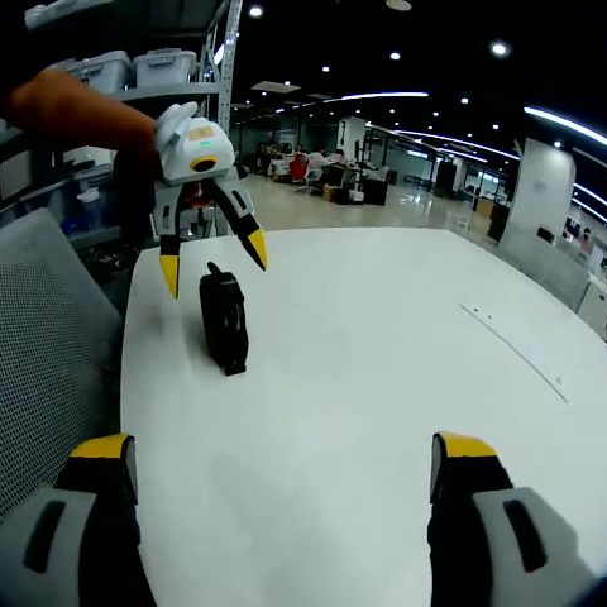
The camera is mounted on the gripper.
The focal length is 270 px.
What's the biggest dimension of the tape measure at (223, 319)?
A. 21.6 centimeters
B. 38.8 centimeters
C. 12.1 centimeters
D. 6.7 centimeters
C.
